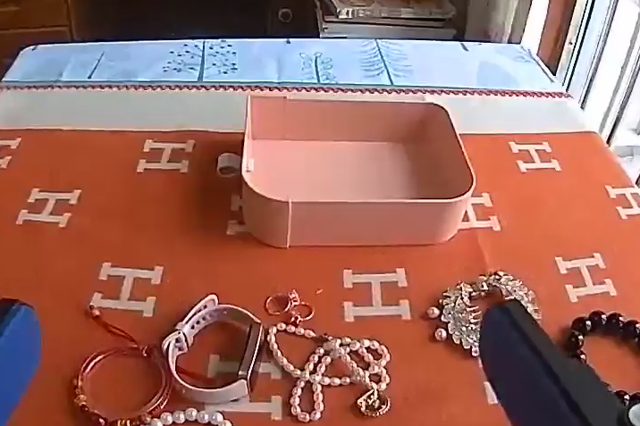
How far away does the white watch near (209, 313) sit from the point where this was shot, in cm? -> approximately 33.7 centimetres
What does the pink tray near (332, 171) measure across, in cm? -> approximately 18.9 centimetres
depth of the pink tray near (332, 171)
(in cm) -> approximately 46.5 centimetres
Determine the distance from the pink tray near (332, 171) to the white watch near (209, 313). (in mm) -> approximately 179 millimetres
